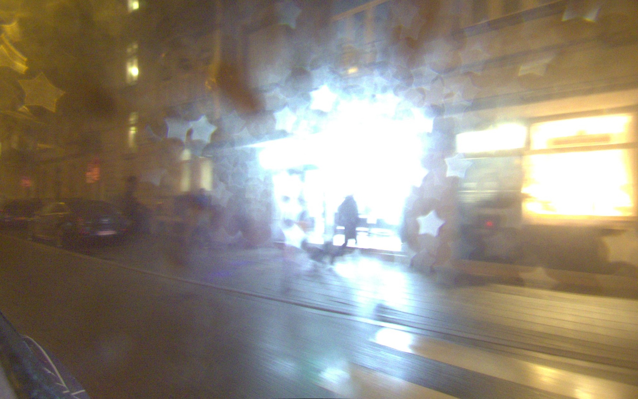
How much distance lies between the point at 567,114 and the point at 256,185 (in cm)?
803

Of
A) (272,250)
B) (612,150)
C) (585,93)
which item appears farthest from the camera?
(272,250)

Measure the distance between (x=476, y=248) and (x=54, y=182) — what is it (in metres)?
27.0

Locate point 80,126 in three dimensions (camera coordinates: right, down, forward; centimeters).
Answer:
(-1429, -426, 2029)

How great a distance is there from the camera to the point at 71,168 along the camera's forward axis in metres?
21.2

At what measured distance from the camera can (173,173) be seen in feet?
45.9

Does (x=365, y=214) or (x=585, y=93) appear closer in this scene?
(x=585, y=93)

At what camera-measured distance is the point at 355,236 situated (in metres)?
7.05

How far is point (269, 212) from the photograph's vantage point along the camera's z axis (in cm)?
1029

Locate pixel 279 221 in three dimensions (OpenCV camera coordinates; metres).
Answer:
(-1.09, 0.71, 10.51)

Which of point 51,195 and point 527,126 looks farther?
point 51,195

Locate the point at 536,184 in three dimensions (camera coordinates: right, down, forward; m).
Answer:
(4.18, -0.26, 6.22)

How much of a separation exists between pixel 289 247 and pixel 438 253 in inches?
170

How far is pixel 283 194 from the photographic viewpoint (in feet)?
35.0

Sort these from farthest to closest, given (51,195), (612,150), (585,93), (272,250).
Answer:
(51,195)
(272,250)
(612,150)
(585,93)

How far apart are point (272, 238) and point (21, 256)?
22.9 feet

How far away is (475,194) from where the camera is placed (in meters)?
6.80

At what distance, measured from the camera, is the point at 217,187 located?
1186 cm

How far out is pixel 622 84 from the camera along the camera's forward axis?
4.72m

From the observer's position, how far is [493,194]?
6.59 m

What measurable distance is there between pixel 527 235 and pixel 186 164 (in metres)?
12.3

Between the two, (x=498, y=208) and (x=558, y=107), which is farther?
(x=498, y=208)

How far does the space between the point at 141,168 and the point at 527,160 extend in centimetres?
1516
